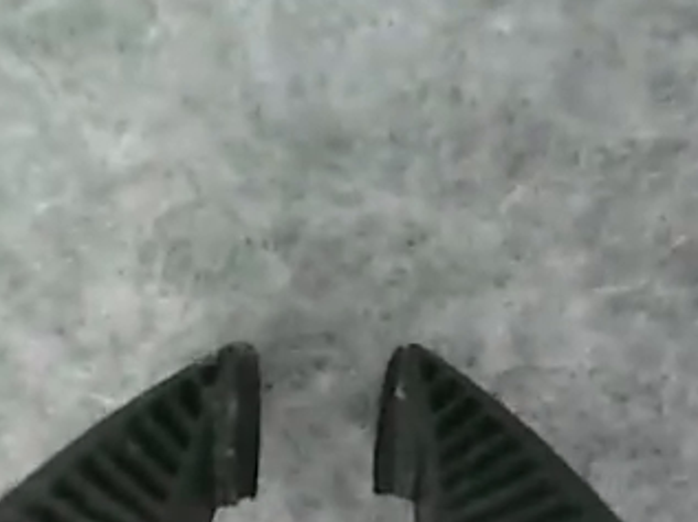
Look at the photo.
The point at x=509, y=236 to the point at x=503, y=192, how far (inches)? Return JSON.
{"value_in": 0.2}
At what distance from the camera does the point at x=280, y=148 appear (inches)? Return JSON.
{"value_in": 4.6}
From this vantage point, how far off is the point at x=291, y=313 (inches)? Return JSON.
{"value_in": 4.8}
Tell me the distance between the camera and the point at x=131, y=267. (Unit: inches) Return JSON.
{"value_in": 4.7}
quick q: the point at x=397, y=56 under 9.3 inches from the cam? Return JSON.
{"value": true}
distance from camera to the point at x=351, y=379 (inches)? Return JSON.
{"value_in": 5.0}
distance from camera to the point at x=509, y=236 (inches)? Return JSON.
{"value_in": 4.8}
From the camera, how far is the point at x=503, y=192 (inches)? Return JSON.
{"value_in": 4.8}
